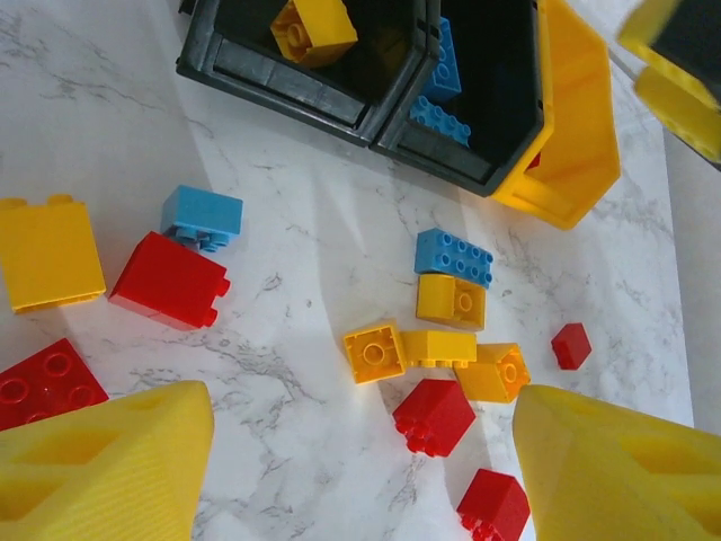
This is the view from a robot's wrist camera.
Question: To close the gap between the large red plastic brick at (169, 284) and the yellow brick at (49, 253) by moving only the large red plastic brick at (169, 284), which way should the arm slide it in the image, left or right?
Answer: Left.

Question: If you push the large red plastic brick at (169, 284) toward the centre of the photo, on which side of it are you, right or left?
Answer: Left.

